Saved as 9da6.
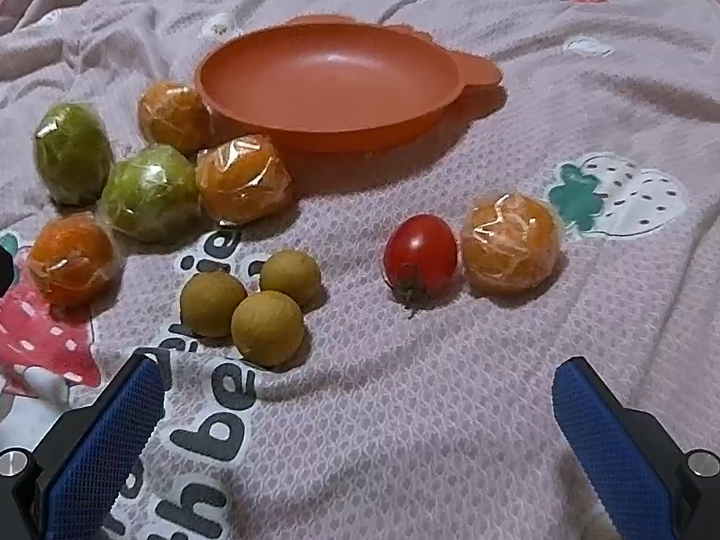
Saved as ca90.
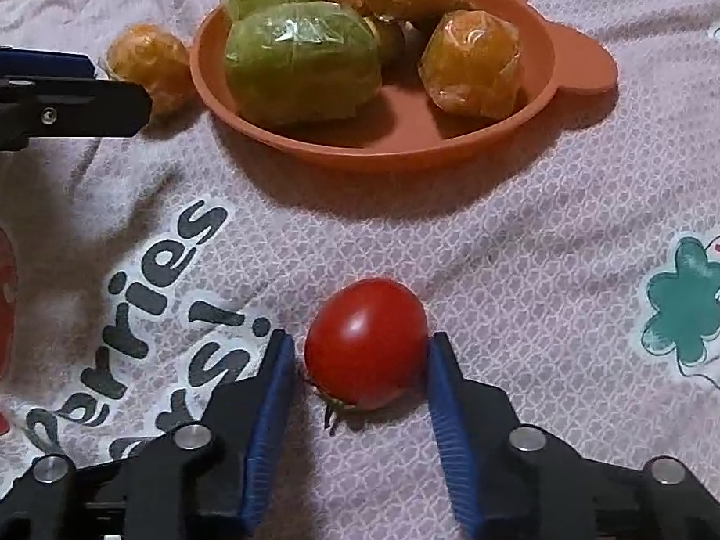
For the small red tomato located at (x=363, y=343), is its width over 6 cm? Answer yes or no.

No.

